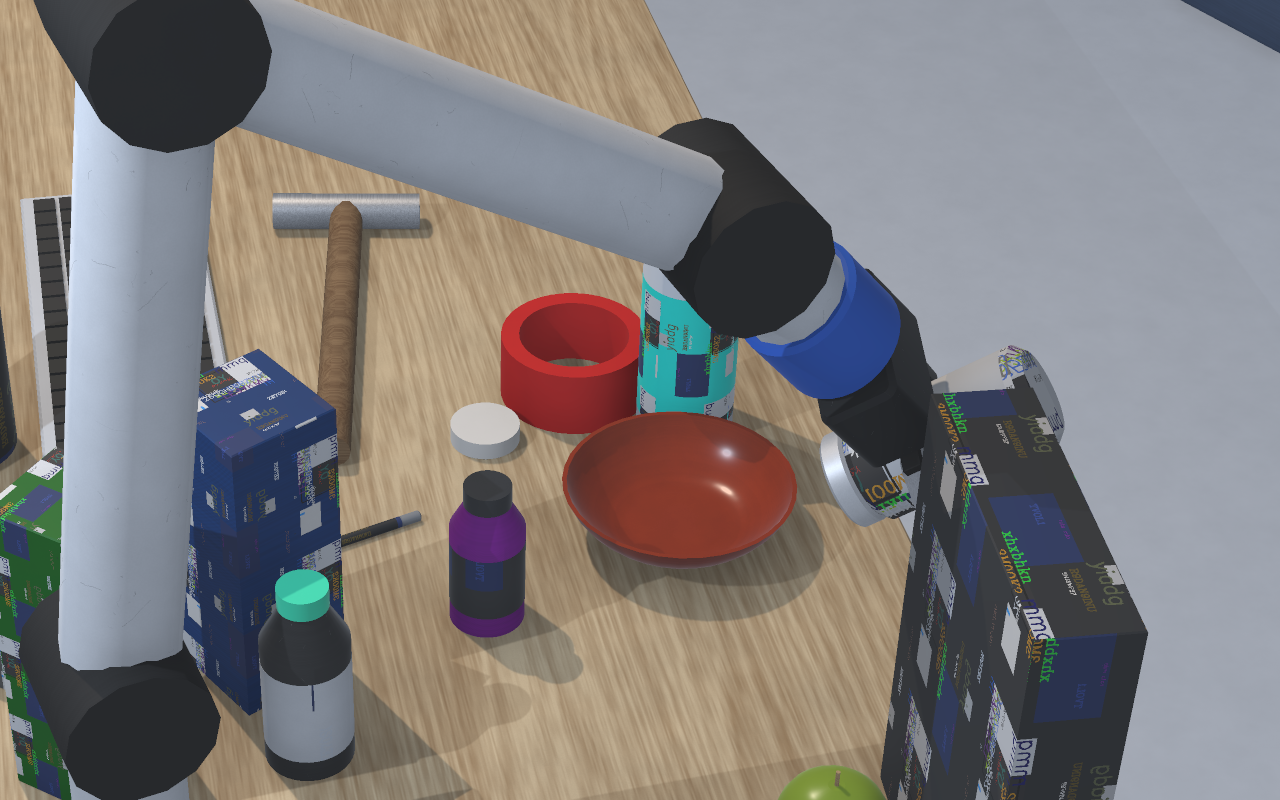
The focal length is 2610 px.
So how much further back is the cap at (485, 430) than the box at (1008, 619), then?
Options: 1.68m | 0.51m | 0.93m | 0.28m
0.51m

In terms of depth, which comes first from the camera: pixel (359, 219) or pixel (1037, 351)?
Options: pixel (1037, 351) | pixel (359, 219)
pixel (359, 219)

Determine whether pixel (225, 470) or the hammer at (342, 279) is closer to the camera.
Options: the hammer at (342, 279) | pixel (225, 470)
pixel (225, 470)

In this picture, how far from the camera is pixel (725, 402)?
Options: 3.47m | 0.90m | 1.77m | 6.83m
1.77m

